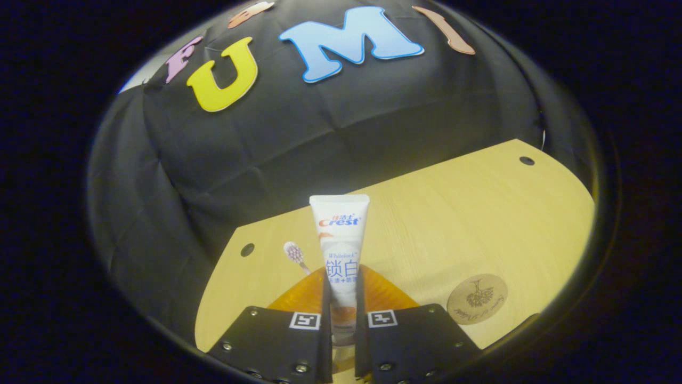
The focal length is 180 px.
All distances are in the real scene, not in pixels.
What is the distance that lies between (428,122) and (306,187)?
0.439 m

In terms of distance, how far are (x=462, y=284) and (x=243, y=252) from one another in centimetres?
50.3

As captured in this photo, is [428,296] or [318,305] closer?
[318,305]

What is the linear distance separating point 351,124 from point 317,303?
44.9cm

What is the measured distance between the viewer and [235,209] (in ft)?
1.930

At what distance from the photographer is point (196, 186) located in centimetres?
52.1

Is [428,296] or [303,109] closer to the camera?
[428,296]

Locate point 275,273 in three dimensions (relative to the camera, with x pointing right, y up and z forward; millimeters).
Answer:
(-136, -179, 296)

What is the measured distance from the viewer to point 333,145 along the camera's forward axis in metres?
0.460

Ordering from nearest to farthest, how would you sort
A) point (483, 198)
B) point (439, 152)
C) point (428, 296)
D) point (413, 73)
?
point (428, 296), point (483, 198), point (413, 73), point (439, 152)

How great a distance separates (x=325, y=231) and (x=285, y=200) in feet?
1.584

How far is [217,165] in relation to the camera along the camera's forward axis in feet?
1.565

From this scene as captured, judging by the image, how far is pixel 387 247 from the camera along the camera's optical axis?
0.279m

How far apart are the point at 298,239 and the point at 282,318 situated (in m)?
0.326

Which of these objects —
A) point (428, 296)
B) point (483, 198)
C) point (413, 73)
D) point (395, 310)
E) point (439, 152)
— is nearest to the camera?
point (395, 310)

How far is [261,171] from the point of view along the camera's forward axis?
50.2 cm

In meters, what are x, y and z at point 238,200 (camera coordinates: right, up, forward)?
(-0.393, -0.020, 0.565)

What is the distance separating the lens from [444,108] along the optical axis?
375 mm

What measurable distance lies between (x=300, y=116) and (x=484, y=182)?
20.06 inches

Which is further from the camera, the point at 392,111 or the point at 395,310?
the point at 392,111

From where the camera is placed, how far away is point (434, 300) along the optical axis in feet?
0.527

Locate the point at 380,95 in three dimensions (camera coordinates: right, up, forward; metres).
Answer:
(0.102, 0.301, 0.369)

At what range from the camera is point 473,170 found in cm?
35.2
